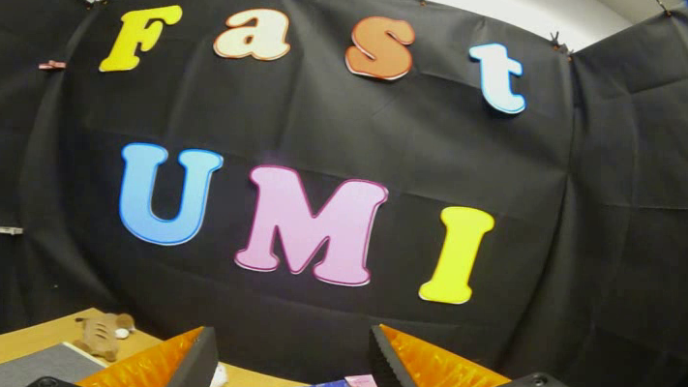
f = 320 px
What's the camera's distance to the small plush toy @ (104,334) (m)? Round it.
0.57 m.

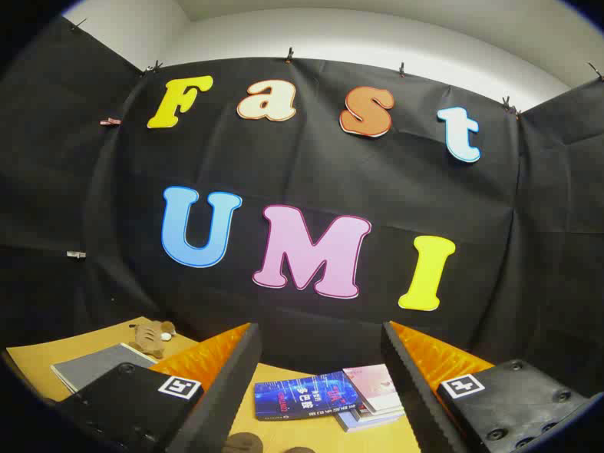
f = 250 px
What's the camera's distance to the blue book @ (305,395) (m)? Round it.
0.51 m.

